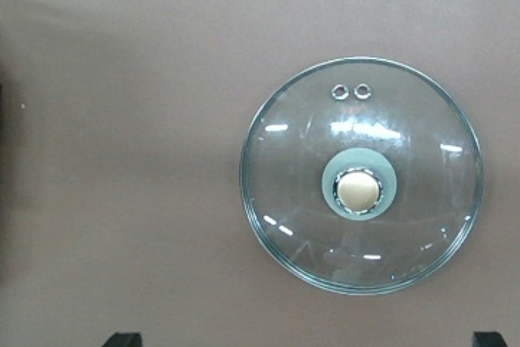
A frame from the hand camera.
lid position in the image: column 362, row 176
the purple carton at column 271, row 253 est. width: No purple carton in this image
